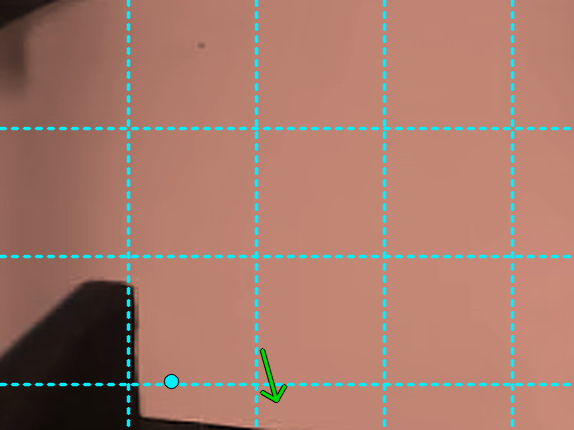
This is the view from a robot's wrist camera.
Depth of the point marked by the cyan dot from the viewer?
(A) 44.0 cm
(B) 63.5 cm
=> (A) 44.0 cm
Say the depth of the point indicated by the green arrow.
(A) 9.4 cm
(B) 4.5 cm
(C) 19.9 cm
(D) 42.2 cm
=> (D) 42.2 cm
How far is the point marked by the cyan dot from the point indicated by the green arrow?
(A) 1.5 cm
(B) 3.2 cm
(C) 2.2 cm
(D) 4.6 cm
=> (D) 4.6 cm
